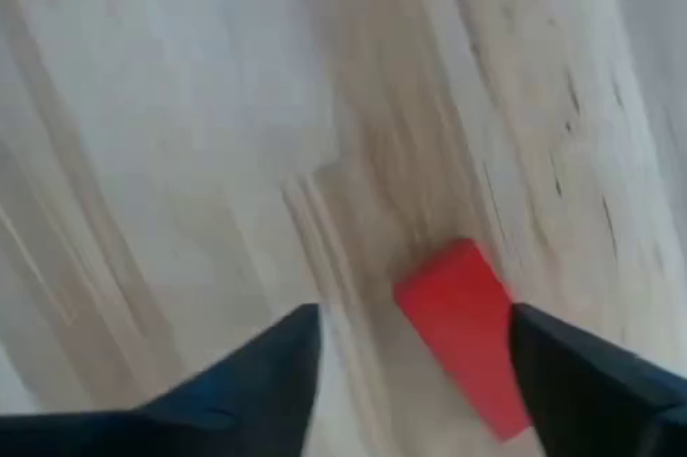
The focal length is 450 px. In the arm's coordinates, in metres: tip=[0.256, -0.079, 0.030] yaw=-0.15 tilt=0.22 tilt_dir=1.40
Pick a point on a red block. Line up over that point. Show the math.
Red block: at (463, 335)
Going straight down, the gripper lands at: (411, 288)
Error right in the image: about 0.016 m
Error up in the image: about -0.015 m
Image right, in the arm's axes = (cos(yaw), sin(yaw)) = (cos(-0.15), sin(-0.15)) = (0.989, -0.149)
Image up, in the arm's axes = (-sin(yaw), cos(yaw)) = (0.149, 0.989)
Move = error right * image right + error up * image up = 0.016 * (0.989, -0.149) + (-0.015) * (0.149, 0.989) = (0.014, -0.017) m
New position = tip + move = (0.256, -0.079) + (0.014, -0.017) = (0.270, -0.096) m
Length of the move = sqrt(0.014^2 + (-0.017)^2) = 0.022 m
Lined up already (within 0.02 m)? 0.022 >= 0.02, so no
